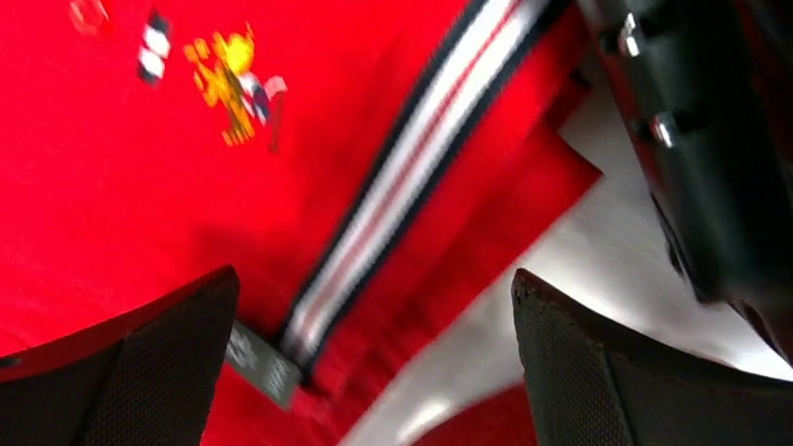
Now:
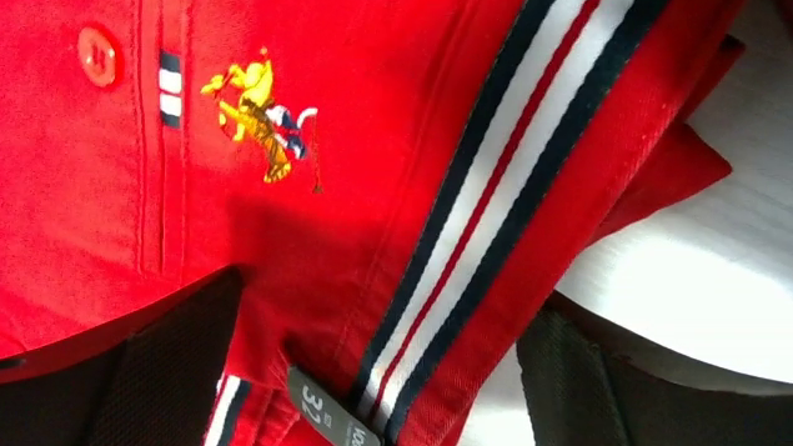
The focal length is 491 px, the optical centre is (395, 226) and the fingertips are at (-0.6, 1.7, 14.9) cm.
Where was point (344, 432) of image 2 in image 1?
[265, 369]
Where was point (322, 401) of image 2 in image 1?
[250, 343]
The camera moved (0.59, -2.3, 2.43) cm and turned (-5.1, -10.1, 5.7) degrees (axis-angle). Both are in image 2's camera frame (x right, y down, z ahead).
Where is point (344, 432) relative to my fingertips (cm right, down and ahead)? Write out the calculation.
In image 1: (265, 369)
Lens distortion: small
Corrected for the turn = (265, 369) rotated by (5.1, 10.1, -5.7) degrees = (368, 327)
Shift in y = 327 - 432 = -105 px
Pixels from centre = 327 - 226 = 101 px
Depth = (focal length * move down - pixels from centre * move ahead) / shift = (491 * (-2.3) - 101 * 2.43) / (-105) = (-1129.3 - 245.43) / (-105) = -1374.73 / (-105) = 13.1 cm
Right of the camera = (x - centre x) * depth / focal length = (344 - 395) * 13.1 / 491 = -1.4 cm
Down from the camera = (y - centre y) * depth / focal length = (432 - 226) * 13.1 / 491 = 5.5 cm
Offset = (right, down, depth) - fingertips = (-1.4, 5.5, 13.1) - (-0.6, 1.7, 14.9) = (-0.8, 3.8, -1.8) cm
Would closing now pinch that exact spot? maybe
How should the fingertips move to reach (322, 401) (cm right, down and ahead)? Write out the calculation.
In image 1: (250, 343)
Lens distortion: small
Corrected for the turn = (250, 343) rotated by (5.1, 10.1, -5.7) degrees = (351, 303)
Shift in y = 303 - 401 = -98 px
Pixels from centre = 303 - 226 = 77 px
Depth = (focal length * move down - pixels from centre * move ahead) / shift = (491 * (-2.3) - 77 * 2.43) / (-98) = (-1129.3 - 187.11) / (-98) = -1316.41 / (-98) = 13.4 cm
Right of the camera = (x - centre x) * depth / focal length = (322 - 395) * 13.4 / 491 = -2.0 cm
Down from the camera = (y - centre y) * depth / focal length = (401 - 226) * 13.4 / 491 = 4.8 cm
Offset = (right, down, depth) - fingertips = (-2.0, 4.8, 13.4) - (-0.6, 1.7, 14.9) = (-1.4, 3.1, -1.5) cm
Would closing now pinch that exact spot? maybe
